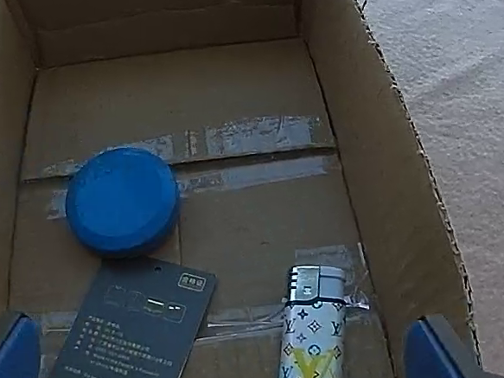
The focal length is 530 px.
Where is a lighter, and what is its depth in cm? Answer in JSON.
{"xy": [315, 310], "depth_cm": 19.0}
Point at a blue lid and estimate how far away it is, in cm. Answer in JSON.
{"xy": [123, 196], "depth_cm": 22.5}
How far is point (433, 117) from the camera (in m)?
0.260
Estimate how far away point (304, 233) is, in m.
0.225
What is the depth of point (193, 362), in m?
0.196
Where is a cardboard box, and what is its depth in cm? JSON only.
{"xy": [239, 60], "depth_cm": 28.1}
